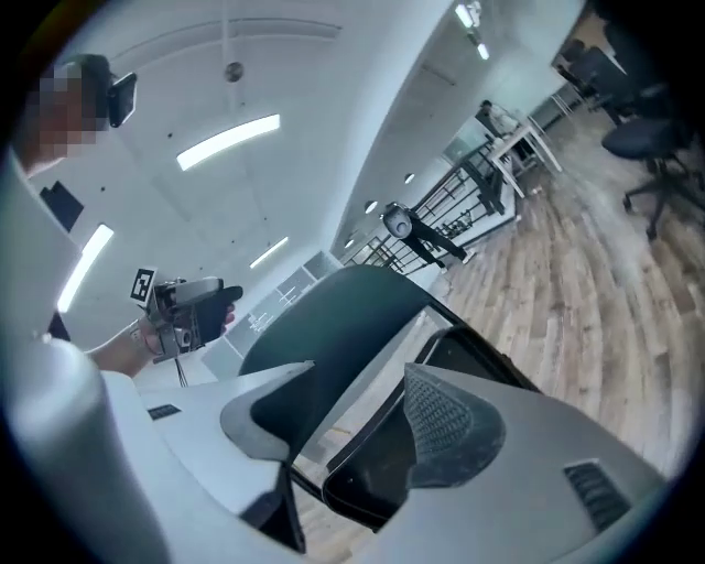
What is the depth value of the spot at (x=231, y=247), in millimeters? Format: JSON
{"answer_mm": 3525}
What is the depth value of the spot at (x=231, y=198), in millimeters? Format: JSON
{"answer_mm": 2541}
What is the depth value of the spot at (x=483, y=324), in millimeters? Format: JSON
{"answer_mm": 1014}
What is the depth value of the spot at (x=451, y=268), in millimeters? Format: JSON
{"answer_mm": 2238}
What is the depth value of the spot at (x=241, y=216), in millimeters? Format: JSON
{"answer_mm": 3091}
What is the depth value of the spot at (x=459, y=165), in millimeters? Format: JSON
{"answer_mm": 1683}
